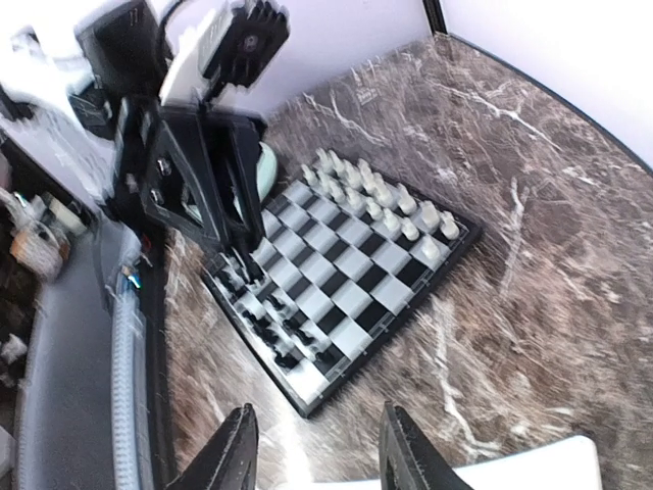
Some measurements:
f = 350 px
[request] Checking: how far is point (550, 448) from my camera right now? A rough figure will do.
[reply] About 223 millimeters.
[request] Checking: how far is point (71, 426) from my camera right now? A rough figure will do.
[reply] About 460 millimeters.
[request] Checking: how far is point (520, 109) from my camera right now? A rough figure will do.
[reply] About 446 millimeters.
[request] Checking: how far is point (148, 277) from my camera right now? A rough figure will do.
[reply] About 584 millimeters.
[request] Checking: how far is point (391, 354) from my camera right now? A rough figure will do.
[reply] About 343 millimeters.
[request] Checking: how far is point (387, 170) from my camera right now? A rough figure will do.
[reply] About 487 millimeters.
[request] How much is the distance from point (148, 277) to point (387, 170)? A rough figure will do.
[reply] About 449 millimeters.
